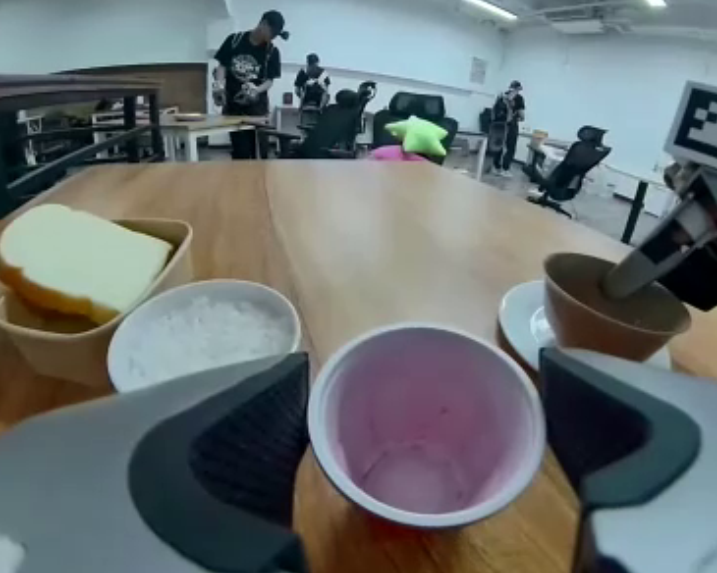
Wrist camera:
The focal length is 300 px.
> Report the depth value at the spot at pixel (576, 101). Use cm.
About 367.8 cm
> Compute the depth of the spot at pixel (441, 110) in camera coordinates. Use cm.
About 152.2 cm
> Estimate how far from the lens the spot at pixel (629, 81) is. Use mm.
About 2705 mm
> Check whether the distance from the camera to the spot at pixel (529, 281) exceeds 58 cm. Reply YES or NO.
NO
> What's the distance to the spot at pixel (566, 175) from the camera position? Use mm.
About 2261 mm
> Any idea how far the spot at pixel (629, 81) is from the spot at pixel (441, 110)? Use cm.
About 457.9 cm
